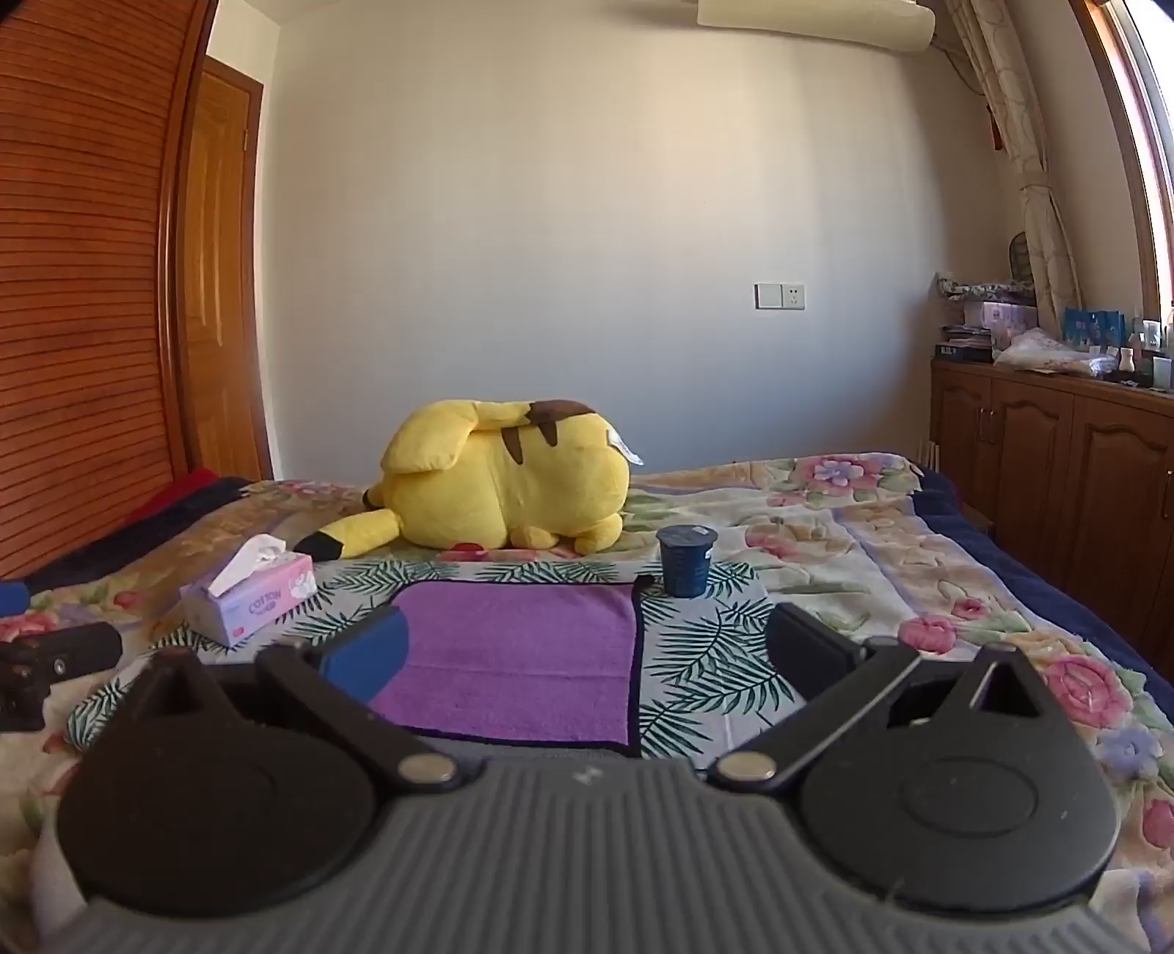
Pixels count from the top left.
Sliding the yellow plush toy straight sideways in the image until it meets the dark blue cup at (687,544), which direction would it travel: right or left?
Right
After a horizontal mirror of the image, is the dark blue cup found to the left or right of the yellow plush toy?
Left
